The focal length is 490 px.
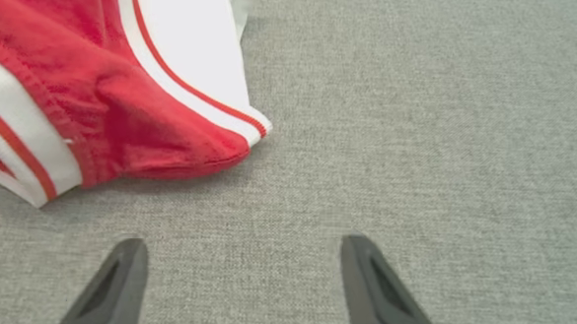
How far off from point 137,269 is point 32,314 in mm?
63

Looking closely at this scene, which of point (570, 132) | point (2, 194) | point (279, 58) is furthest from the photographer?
point (279, 58)

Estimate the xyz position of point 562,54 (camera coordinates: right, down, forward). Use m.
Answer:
(0.130, -0.050, 0.255)

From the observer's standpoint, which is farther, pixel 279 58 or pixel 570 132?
pixel 279 58

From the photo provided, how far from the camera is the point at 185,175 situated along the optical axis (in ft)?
0.55

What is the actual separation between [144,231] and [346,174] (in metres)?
0.07

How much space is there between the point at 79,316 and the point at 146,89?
0.09 metres

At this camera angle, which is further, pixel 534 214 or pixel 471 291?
pixel 534 214

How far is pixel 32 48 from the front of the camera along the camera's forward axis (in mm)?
138

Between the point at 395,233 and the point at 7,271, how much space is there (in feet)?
0.41

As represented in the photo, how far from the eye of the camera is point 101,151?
5.97 inches

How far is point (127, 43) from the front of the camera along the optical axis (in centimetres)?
17.2

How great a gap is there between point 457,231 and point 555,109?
0.09 metres

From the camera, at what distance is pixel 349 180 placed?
18.0 centimetres

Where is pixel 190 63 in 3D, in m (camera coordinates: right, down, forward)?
(-0.037, -0.037, 0.183)

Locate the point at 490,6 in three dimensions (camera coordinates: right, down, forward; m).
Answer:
(0.108, -0.084, 0.289)

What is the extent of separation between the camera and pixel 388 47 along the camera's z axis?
0.809 feet

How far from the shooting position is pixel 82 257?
5.79 inches

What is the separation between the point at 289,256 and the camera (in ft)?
0.51

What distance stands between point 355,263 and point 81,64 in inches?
3.98

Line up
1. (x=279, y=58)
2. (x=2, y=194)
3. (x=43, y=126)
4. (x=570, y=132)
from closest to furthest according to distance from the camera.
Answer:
1. (x=43, y=126)
2. (x=2, y=194)
3. (x=570, y=132)
4. (x=279, y=58)

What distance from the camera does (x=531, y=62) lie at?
0.806ft

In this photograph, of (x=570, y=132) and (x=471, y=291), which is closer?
(x=471, y=291)
